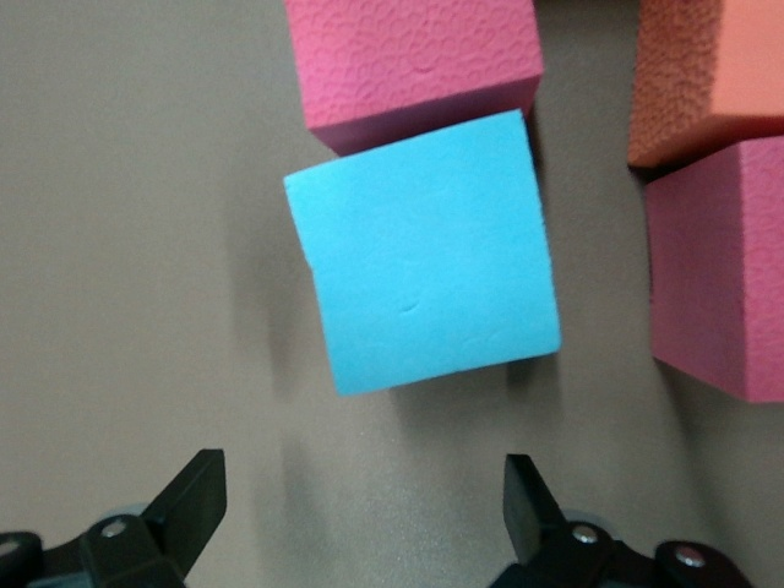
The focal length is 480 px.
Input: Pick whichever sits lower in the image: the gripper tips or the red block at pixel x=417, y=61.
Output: The gripper tips are lower in the image.
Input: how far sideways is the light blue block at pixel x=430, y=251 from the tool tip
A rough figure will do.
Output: Approximately 2 centimetres right.
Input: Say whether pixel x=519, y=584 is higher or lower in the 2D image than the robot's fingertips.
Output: In the 2D image, pixel x=519, y=584 appears lower than the robot's fingertips.
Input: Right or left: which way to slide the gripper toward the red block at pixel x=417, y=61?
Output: Right, that's it.
